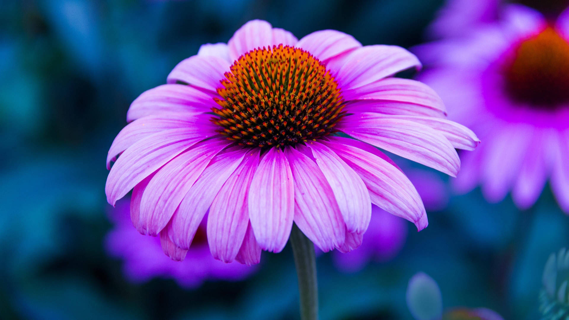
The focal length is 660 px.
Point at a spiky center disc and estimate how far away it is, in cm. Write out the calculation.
Pixel: (278, 98)
Edge pixels: (212, 109), (341, 94)
Apparent size = sqrt((341 - 212)**2 + (109 - 94)**2) = 130 px
Real size ~ 3.4 cm
Distance = focal length * real size / apparent size = 660 * 3.4 / 130 = 17.3 cm
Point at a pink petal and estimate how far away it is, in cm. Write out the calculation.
Pixel: (404, 140)
Edge pixels: (343, 118), (460, 160)
Apparent size = sqrt((460 - 343)**2 + (160 - 118)**2) = 124 px
Real size ~ 2.9 cm
Distance = focal length * real size / apparent size = 660 * 2.9 / 124 = 15.4 cm
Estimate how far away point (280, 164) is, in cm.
15.6
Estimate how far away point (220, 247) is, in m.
0.14
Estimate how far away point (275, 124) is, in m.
0.17
